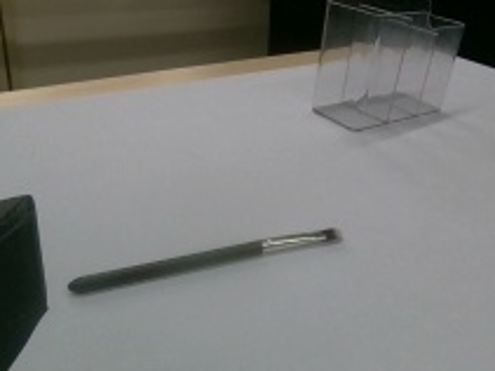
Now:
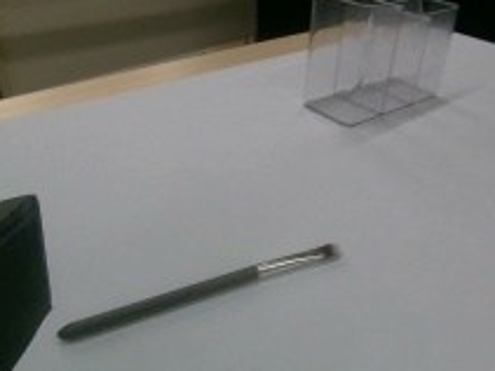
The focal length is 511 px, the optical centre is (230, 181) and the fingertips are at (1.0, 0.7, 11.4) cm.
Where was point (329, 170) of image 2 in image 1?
[334, 167]
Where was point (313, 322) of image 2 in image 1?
[313, 294]
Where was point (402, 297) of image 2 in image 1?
[401, 279]
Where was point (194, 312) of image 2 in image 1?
[199, 277]
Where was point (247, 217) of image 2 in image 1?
[253, 200]
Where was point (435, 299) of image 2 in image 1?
[434, 284]
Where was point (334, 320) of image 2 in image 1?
[334, 294]
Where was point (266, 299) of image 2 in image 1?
[269, 272]
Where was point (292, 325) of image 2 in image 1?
[293, 295]
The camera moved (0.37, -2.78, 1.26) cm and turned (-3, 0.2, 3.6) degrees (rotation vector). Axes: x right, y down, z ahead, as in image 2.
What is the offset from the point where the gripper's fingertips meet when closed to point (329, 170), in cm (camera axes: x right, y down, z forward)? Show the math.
In image 1: (334, 167)
Lens distortion: small
Corrected for the turn = (334, 167) rotated by (3, -0.2, -3.6) degrees = (331, 134)
Disparity in y = 134 - 170 = -36 px
Pixels from centre = 134 - 181 = -47 px
Depth = (focal length · move down - pixels from centre · move ahead) / disparity = (511 · (-2.78) - (-47) · 1.26) / (-36) = (-1420.58 - (-59.22)) / (-36) = -1361.36 / (-36) = 37.8 cm
Right of the camera = (x - centre x) · depth / focal length = (329 - 230) · 37.8 / 511 = 7.3 cm
Down from the camera = (y - centre y) · depth / focal length = (170 - 181) · 37.8 / 511 = -0.8 cm
Offset = (right, down, depth) - fingertips = (7.3, -0.8, 37.8) - (1.0, 0.7, 11.4) = (6.3, -1.5, 26.4) cm
Would closing now pinch that exact spot? no
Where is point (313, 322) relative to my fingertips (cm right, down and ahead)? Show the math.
In image 1: (313, 294)
Lens distortion: small
Corrected for the turn = (313, 294) rotated by (3, -0.2, -3.6) degrees = (316, 261)
Disparity in y = 261 - 322 = -61 px
Pixels from centre = 261 - 181 = 80 px
Depth = (focal length · move down - pixels from centre · move ahead) / disparity = (511 · (-2.78) - 80 · 1.26) / (-61) = (-1420.58 - 100.8) / (-61) = -1521.38 / (-61) = 24.9 cm
Right of the camera = (x - centre x) · depth / focal length = (313 - 230) · 24.9 / 511 = 4.0 cm
Down from the camera = (y - centre y) · depth / focal length = (322 - 181) · 24.9 / 511 = 6.9 cm
Offset = (right, down, depth) - fingertips = (4.0, 6.9, 24.9) - (1.0, 0.7, 11.4) = (3.0, 6.2, 13.5) cm
Would closing now pinch that exact spot? no
